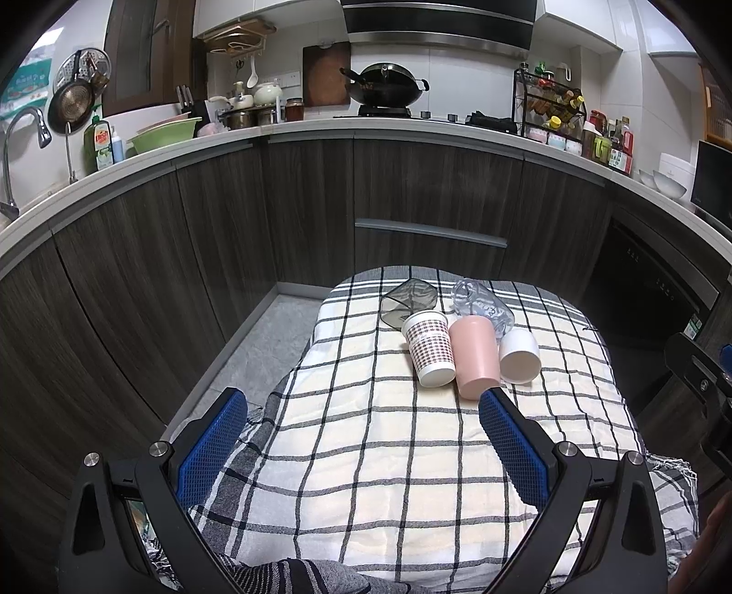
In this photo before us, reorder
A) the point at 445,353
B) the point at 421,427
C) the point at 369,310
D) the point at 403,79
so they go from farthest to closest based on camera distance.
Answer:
1. the point at 403,79
2. the point at 369,310
3. the point at 445,353
4. the point at 421,427

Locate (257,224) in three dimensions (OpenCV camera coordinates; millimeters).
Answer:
(-431, -350, 1059)

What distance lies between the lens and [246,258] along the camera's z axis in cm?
104.0

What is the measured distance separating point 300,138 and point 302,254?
50.4 cm

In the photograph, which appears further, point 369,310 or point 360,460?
point 369,310

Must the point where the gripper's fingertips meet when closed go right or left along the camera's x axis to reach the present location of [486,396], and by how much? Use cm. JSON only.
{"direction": "right", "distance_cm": 5.0}

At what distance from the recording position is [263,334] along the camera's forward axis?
1.171 m

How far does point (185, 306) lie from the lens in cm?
74.2

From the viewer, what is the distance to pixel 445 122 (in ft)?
2.420

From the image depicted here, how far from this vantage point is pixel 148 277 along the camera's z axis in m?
0.580

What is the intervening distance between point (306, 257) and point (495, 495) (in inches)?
44.49

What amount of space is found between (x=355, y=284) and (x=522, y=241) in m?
0.729

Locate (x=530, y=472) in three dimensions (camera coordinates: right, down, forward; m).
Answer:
(0.050, 0.049, 0.063)

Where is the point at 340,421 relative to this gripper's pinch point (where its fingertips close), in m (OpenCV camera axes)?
(-0.028, 0.106, 0.205)

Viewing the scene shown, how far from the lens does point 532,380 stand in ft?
1.188

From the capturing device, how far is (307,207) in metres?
1.059

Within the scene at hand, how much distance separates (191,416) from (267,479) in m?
0.764

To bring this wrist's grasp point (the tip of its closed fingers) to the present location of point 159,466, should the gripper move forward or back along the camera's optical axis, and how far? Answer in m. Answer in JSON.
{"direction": "back", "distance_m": 0.076}

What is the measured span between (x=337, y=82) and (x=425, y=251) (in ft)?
3.465

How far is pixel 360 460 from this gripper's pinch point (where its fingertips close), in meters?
0.214

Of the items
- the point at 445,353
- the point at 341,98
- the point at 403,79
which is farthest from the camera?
the point at 341,98

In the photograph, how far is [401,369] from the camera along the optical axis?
0.407 meters

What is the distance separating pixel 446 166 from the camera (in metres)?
0.841

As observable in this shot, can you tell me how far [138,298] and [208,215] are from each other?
1.164 feet

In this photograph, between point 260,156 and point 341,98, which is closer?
point 260,156

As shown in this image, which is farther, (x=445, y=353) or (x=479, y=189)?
(x=479, y=189)

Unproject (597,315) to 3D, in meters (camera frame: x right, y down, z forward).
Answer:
(0.898, 0.020, 0.804)
